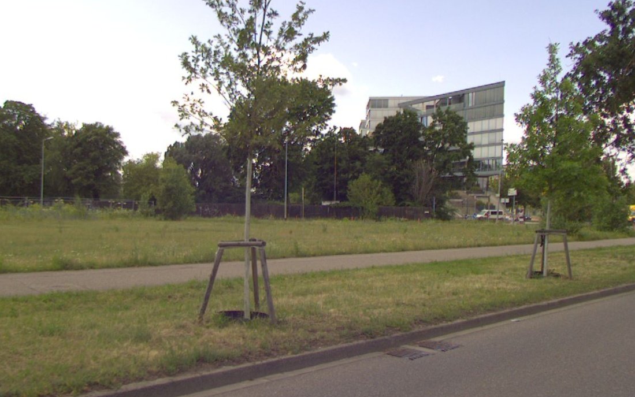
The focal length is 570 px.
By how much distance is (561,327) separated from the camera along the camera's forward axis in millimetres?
8573

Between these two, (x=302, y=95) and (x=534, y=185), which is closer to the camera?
(x=302, y=95)

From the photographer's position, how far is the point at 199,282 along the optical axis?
1045 centimetres

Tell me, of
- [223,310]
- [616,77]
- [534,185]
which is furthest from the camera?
[616,77]

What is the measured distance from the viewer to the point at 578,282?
1263cm

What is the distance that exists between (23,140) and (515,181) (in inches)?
2940

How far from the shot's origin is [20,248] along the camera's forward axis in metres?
17.2

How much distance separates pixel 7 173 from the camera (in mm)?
71953

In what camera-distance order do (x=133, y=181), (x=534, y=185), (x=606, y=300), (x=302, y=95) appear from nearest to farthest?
(x=302, y=95), (x=606, y=300), (x=534, y=185), (x=133, y=181)

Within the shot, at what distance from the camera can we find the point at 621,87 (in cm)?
2215

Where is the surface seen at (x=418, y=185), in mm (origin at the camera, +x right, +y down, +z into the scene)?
(13268, -1564, 79477)

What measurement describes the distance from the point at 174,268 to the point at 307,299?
15.3ft

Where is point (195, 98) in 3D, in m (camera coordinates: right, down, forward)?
(-1.51, -1.18, 6.97)

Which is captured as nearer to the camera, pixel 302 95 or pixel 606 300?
pixel 302 95

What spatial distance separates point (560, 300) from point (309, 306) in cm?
487

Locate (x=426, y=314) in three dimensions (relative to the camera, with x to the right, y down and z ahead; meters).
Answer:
(1.48, 1.55, 8.17)

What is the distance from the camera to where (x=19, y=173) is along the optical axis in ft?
232

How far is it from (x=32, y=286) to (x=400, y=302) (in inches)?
249

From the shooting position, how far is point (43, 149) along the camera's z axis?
237 ft

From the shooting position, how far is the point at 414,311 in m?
8.36

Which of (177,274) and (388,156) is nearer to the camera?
(177,274)

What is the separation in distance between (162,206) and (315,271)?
3964 cm

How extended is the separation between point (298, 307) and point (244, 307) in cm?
80
